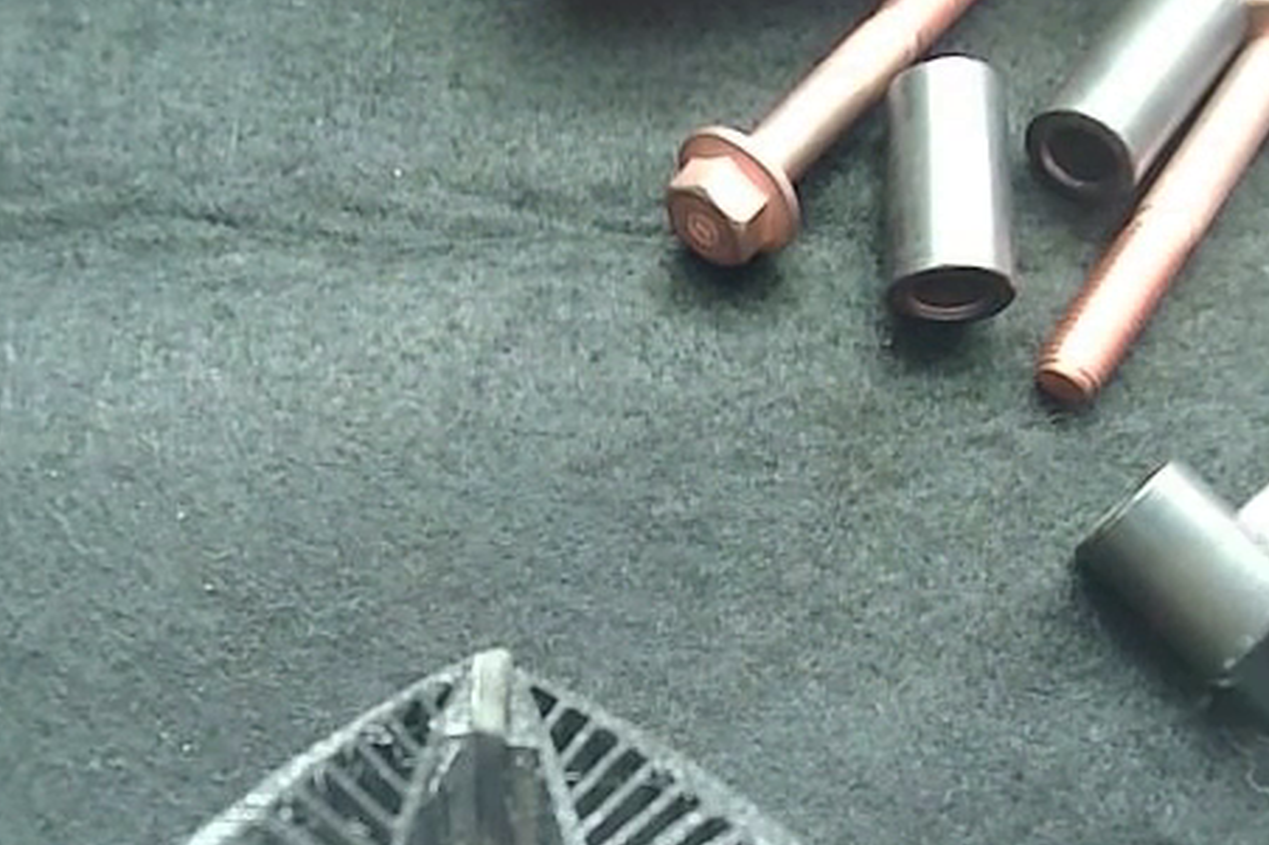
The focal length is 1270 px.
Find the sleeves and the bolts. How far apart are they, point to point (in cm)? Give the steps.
Sleeves: pixel (947, 189), depth: about 16.8 cm
Bolts: pixel (854, 74), depth: about 17.8 cm
Offset across the image: about 2.1 cm
Depth offset = 17.8 - 16.8 = 1.0 cm
Distance = sqrt(offset across the image^2 + depth offset^2) = sqrt(2.1^2 + 1.0^2) = 2.3 cm
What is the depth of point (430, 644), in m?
0.155
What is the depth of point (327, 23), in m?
0.185
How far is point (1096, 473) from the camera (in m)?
0.171
